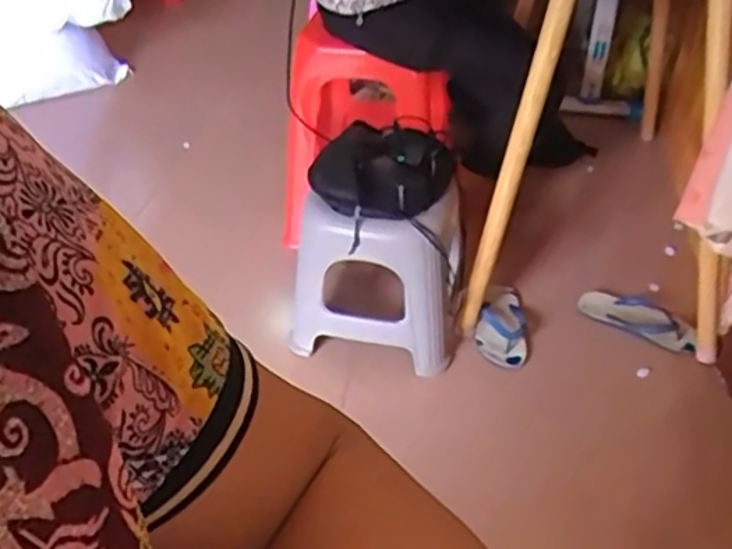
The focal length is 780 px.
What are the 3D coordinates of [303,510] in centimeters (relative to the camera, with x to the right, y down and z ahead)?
(-2.4, 9.1, 30.1)

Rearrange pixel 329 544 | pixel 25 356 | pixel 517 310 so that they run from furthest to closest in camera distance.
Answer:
pixel 517 310
pixel 329 544
pixel 25 356

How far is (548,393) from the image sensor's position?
1.508 m

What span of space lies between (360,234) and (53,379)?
3.695 ft

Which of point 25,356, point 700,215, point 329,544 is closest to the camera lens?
point 25,356

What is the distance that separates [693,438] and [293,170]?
0.952 m

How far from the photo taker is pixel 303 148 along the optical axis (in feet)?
5.405

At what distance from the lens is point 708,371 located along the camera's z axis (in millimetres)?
1488

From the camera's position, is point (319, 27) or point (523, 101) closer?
point (523, 101)

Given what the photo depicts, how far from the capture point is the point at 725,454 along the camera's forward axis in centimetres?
140.2

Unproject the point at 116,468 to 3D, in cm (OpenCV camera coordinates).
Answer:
(-7.1, 5.6, 22.3)

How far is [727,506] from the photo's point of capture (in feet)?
4.409

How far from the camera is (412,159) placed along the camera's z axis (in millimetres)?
1384

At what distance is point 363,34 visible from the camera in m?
1.459

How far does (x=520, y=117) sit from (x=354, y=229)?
0.380 m

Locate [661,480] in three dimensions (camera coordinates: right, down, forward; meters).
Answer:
(0.528, 0.367, 1.392)

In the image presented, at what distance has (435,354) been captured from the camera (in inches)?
55.94

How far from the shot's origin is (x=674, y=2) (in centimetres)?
192.2

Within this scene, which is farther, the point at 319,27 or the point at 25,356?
the point at 319,27

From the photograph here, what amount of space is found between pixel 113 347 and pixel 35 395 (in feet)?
0.099

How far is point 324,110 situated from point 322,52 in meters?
0.313

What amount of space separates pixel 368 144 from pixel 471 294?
1.199ft

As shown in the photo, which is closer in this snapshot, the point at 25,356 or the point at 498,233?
the point at 25,356
